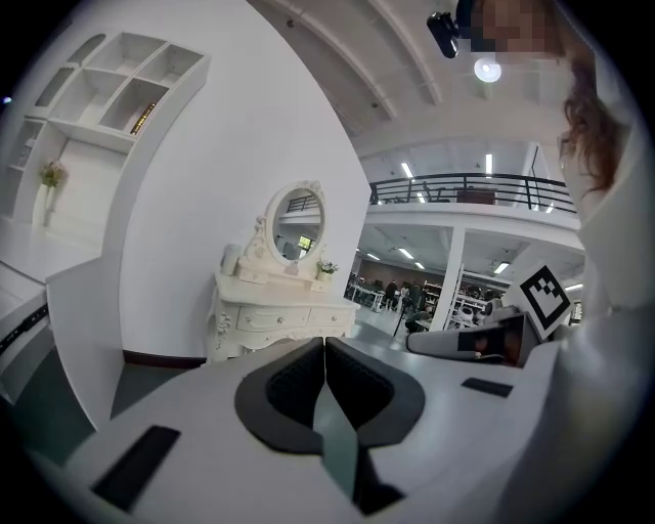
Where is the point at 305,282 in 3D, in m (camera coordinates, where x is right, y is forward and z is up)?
(-0.161, 1.243, -0.168)

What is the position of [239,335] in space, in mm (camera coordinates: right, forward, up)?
(-374, 593, -321)

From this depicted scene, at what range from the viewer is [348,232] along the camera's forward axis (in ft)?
5.200

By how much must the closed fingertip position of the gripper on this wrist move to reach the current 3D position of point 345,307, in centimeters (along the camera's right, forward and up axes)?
(13.2, 93.7, -26.2)

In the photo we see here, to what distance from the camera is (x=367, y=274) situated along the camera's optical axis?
5858 millimetres

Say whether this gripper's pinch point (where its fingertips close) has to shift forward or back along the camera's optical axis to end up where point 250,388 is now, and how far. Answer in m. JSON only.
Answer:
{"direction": "back", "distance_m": 0.064}

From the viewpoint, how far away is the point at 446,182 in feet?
9.060

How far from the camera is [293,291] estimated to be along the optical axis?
3.342ft

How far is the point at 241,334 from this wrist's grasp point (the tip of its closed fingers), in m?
0.669

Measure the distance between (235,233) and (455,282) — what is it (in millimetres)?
3198

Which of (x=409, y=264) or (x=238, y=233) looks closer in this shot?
(x=238, y=233)

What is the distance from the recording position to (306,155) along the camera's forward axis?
1097mm

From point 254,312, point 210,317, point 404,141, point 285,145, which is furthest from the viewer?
point 404,141

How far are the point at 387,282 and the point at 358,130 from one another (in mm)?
5435

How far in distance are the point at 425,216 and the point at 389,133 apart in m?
2.955

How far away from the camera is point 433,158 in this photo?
11.170 feet

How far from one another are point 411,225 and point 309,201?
2764mm

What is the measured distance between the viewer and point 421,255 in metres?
4.947

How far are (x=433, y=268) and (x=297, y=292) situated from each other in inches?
240.59

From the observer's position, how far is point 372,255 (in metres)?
5.479

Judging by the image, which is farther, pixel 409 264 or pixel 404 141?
pixel 409 264

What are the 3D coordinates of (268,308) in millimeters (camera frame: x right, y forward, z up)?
(-255, 657, -208)

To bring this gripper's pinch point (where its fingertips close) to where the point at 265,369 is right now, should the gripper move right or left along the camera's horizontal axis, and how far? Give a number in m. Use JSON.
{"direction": "left", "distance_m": 0.035}

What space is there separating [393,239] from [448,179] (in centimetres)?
239.8

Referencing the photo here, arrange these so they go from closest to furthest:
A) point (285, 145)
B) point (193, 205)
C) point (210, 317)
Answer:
1. point (193, 205)
2. point (210, 317)
3. point (285, 145)

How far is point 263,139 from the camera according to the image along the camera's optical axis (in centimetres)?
85.6

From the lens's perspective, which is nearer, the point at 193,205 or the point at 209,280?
the point at 193,205
